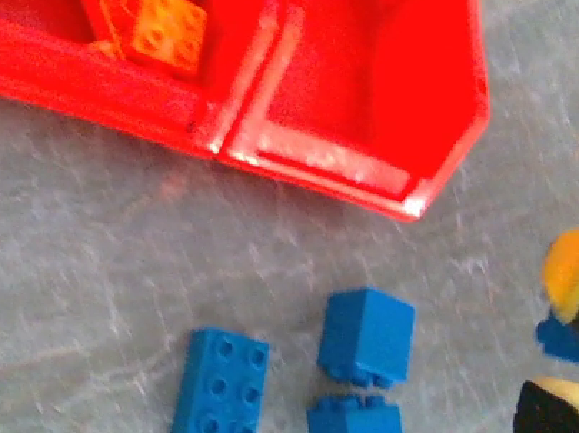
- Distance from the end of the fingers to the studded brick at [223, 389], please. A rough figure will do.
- about 6 in
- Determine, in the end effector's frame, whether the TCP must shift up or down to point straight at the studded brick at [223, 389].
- down
